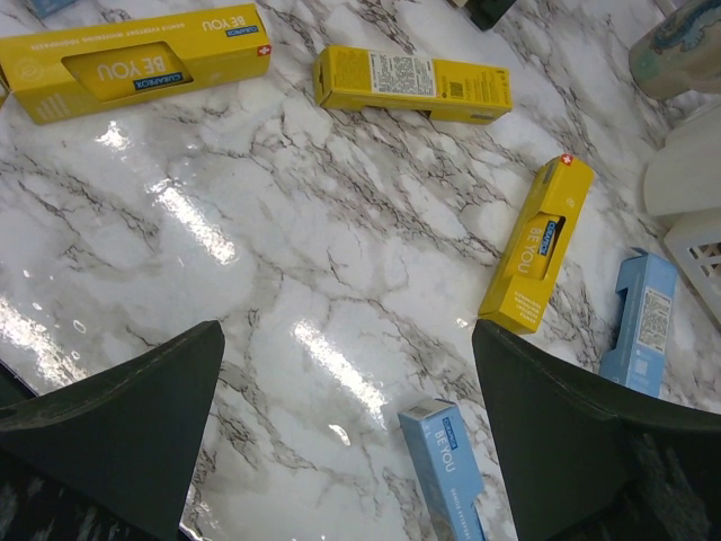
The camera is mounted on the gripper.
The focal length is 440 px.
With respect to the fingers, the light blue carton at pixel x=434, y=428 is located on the right.
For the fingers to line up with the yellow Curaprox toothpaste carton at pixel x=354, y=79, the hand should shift 1 mm right.
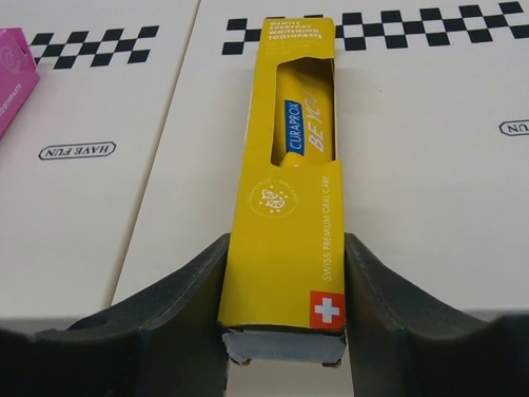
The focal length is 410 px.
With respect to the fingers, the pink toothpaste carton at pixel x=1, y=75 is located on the left.
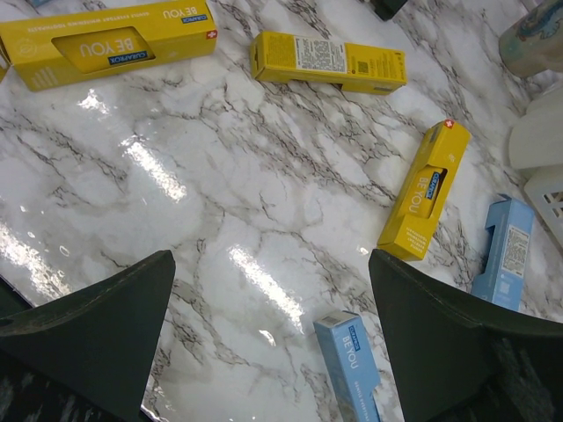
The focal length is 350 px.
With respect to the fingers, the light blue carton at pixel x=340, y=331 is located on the right.
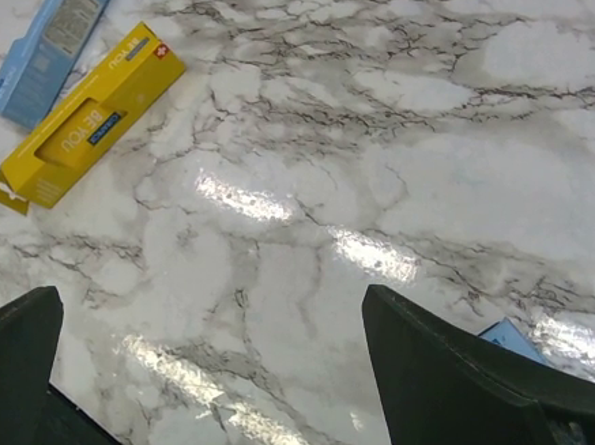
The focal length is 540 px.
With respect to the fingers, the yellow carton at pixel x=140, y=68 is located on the left.
